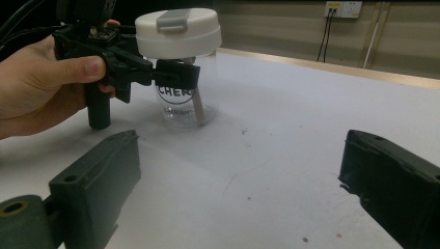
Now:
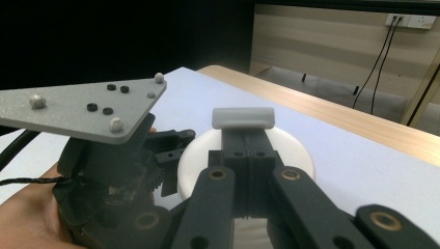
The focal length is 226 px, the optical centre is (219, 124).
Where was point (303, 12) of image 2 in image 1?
[257, 10]
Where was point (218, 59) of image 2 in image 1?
hidden
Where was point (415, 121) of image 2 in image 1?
hidden
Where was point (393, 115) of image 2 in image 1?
hidden
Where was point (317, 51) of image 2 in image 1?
[272, 44]
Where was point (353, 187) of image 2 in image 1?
[271, 84]
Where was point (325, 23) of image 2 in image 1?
[276, 18]
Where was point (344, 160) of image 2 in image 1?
[268, 74]
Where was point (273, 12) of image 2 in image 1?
[231, 11]
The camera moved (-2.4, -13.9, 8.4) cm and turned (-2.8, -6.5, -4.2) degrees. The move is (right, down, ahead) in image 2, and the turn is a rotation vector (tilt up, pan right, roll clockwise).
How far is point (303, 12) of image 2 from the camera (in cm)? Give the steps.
Same point in image 1: (257, 10)
Lens distortion: small
Corrected for the turn = (257, 10) rotated by (2.8, 6.5, 4.2) degrees = (295, -4)
Disparity in y = -4 - 12 = -16 px
Pixels from centre = -4 - 124 = -128 px
Depth = (focal length · move down - pixels from centre · move ahead) / disparity = (226 · (-13.9) - (-128) · 8.4) / (-16) = (-3141.4 - (-1075.2)) / (-16) = -2066.2 / (-16) = 129.1 cm
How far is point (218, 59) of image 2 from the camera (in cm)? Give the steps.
Same point in image 1: hidden, so can't triangulate
Estimated depth ≈ 112.5 cm
